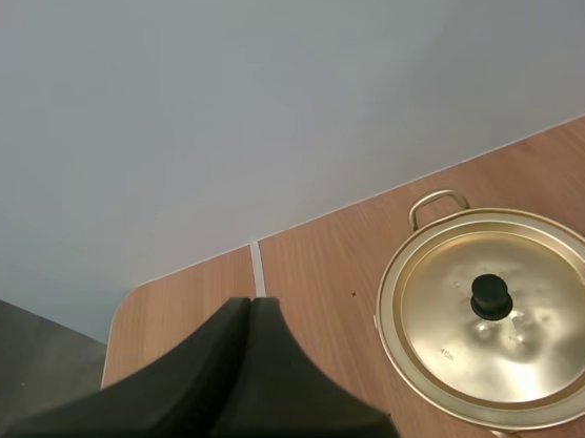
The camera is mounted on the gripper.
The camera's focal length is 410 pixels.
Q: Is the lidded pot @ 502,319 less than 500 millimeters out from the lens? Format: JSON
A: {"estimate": true}
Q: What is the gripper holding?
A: Nothing.
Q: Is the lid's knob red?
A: No, the knob is black.
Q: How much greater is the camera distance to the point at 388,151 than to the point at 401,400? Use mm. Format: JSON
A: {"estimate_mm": 92}
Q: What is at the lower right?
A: It is a gold-coloured pot with a lid on it.
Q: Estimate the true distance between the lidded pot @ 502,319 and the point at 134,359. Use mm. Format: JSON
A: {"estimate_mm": 412}
